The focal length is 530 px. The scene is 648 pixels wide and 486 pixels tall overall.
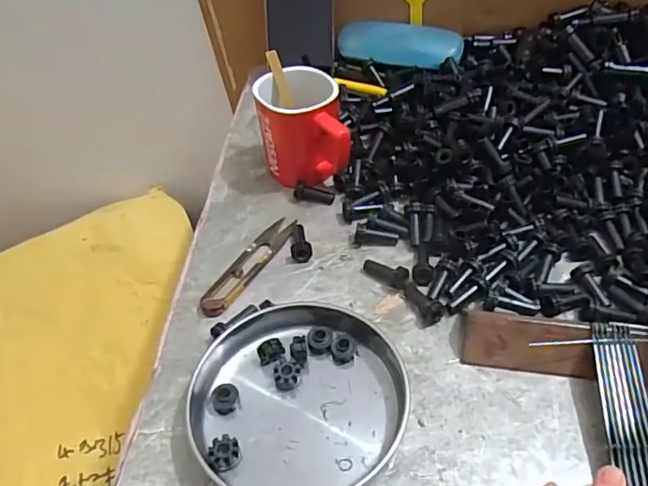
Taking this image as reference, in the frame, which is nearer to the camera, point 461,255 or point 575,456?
point 575,456

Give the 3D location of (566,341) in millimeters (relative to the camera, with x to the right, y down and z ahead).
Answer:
(171, 70, 365)

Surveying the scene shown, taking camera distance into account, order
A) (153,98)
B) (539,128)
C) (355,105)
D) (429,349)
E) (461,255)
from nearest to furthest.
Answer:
(429,349) → (461,255) → (539,128) → (355,105) → (153,98)

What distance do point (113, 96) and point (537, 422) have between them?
864mm

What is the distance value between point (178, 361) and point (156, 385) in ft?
0.07

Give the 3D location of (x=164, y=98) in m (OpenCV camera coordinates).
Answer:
(-0.287, -0.262, 0.975)

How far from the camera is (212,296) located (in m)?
0.43

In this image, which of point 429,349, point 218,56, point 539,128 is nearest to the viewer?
point 429,349

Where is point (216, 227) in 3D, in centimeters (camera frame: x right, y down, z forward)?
(-9.9, -1.4, 49.7)

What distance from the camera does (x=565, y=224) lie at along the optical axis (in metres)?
0.46

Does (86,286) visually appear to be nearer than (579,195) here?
No

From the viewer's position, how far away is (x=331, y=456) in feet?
1.12

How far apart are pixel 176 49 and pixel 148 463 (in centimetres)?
78.4

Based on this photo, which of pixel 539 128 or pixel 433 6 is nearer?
pixel 539 128

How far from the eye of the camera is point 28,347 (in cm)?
77.2

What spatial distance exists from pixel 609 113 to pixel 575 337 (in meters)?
0.27

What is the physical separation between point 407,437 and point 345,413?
0.147 ft

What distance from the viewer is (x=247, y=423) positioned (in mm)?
360

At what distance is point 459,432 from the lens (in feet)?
1.14

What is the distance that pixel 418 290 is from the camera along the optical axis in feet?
1.38

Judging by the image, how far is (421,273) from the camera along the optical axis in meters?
0.43

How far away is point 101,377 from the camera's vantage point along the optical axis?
77.6cm

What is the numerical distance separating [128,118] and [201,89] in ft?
0.45
